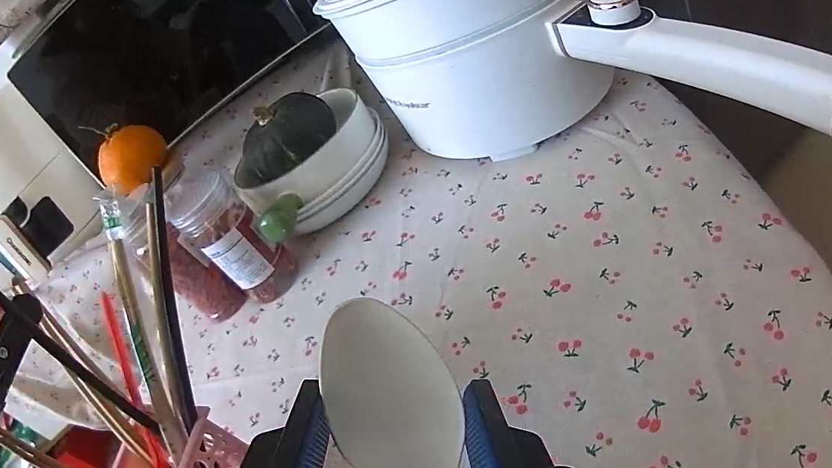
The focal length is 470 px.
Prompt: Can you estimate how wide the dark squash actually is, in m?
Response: My estimate is 0.098 m.

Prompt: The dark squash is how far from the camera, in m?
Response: Roughly 0.409 m from the viewpoint.

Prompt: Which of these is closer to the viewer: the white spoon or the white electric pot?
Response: The white spoon sits closer.

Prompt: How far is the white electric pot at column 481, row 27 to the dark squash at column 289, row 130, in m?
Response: My estimate is 0.205 m.

